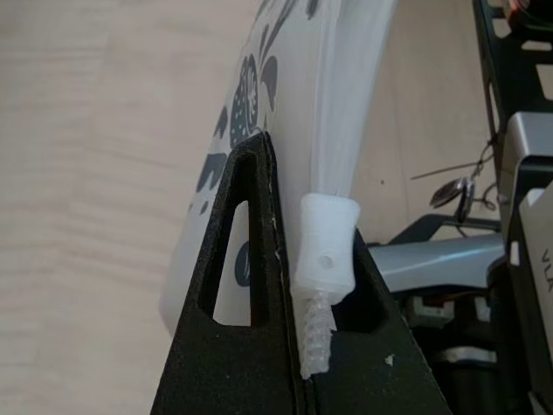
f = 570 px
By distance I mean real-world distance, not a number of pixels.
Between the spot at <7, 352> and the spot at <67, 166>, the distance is 4 inches.
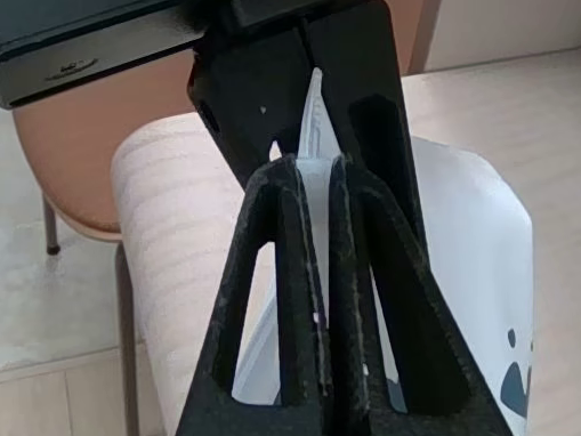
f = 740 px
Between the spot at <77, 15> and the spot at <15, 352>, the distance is 45 inches.
